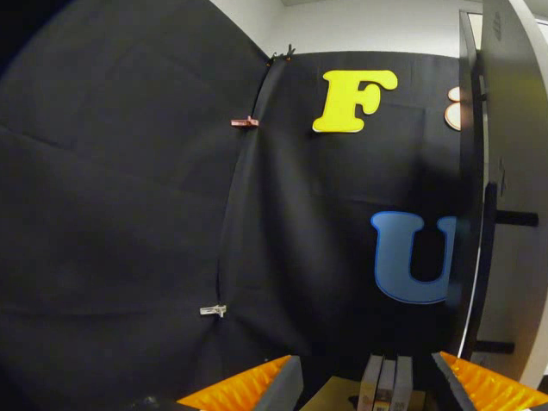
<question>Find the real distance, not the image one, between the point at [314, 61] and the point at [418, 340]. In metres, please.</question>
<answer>1.283 m.</answer>
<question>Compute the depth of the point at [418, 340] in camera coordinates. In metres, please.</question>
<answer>0.674 m.</answer>
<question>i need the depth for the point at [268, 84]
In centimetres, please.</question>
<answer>104.6 cm.</answer>
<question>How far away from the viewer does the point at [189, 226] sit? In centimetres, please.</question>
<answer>80.5 cm.</answer>
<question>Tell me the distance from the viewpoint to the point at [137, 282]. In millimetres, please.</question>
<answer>642 mm.</answer>
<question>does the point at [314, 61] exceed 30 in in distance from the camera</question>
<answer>Yes.</answer>
